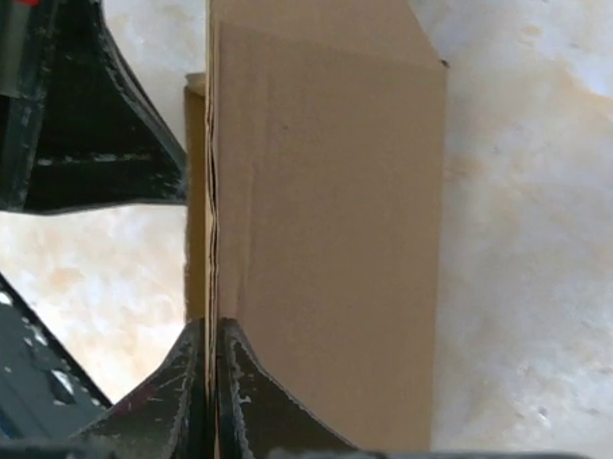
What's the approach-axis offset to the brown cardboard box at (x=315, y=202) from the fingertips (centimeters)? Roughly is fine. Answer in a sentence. Moving straight along its axis, the tool tip reaches the level of the brown cardboard box at (x=315, y=202) after 5 centimeters.
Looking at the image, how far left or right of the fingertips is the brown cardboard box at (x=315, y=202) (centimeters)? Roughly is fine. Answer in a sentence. The lateral move that lines the hand up with the brown cardboard box at (x=315, y=202) is 3 centimeters right.
